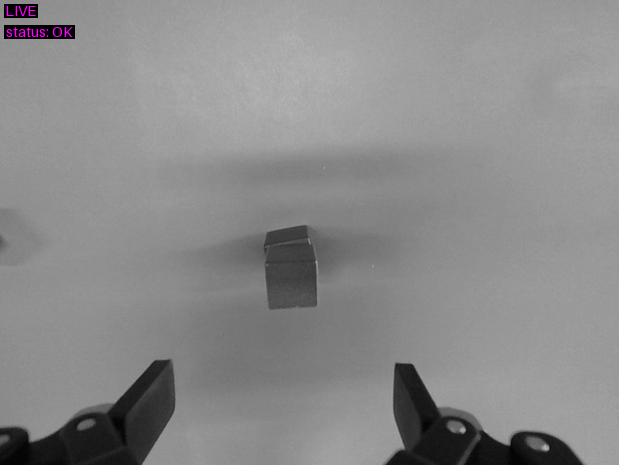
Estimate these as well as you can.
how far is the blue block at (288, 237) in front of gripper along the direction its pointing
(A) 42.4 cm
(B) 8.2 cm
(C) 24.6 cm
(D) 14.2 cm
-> (C) 24.6 cm
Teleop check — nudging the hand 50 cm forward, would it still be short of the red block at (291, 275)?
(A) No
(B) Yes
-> (A) No
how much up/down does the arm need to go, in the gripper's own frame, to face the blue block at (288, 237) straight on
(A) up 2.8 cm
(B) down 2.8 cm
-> (A) up 2.8 cm
